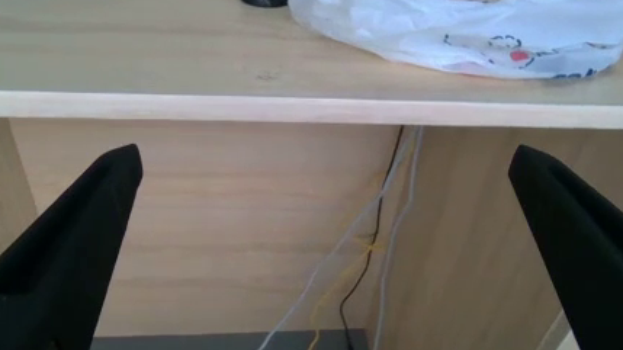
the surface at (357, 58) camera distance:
38.6 cm.
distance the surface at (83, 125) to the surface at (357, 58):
63.1 cm.
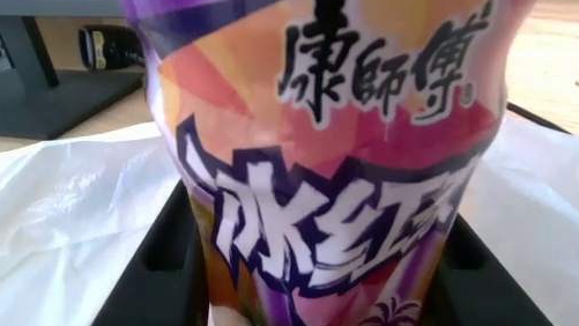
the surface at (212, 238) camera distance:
7.2 cm.
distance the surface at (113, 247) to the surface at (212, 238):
11.0 cm.
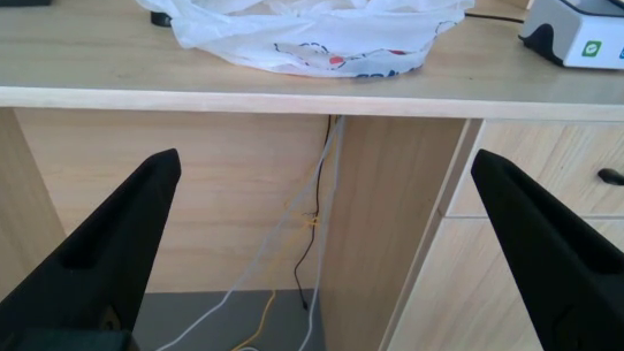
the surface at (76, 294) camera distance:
7.1 cm.
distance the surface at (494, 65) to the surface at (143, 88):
38.5 cm.
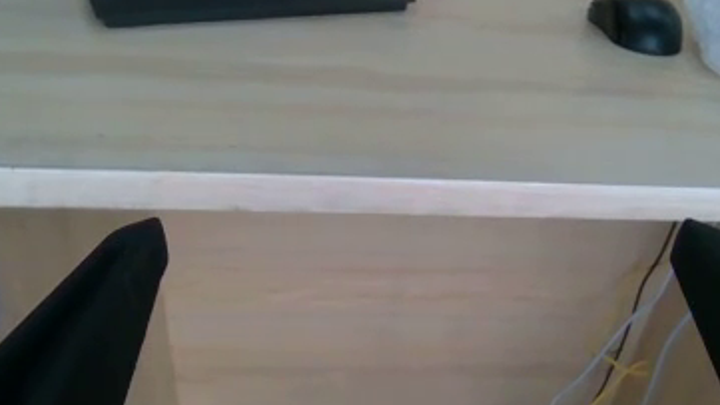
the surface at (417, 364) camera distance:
102.3 cm.
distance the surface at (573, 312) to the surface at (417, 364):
25.7 cm.
